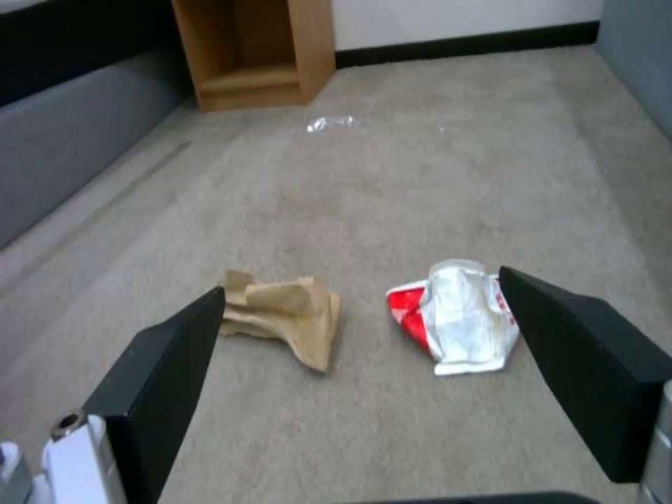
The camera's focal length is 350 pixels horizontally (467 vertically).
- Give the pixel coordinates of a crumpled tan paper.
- [287, 316]
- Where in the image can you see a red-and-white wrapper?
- [459, 316]
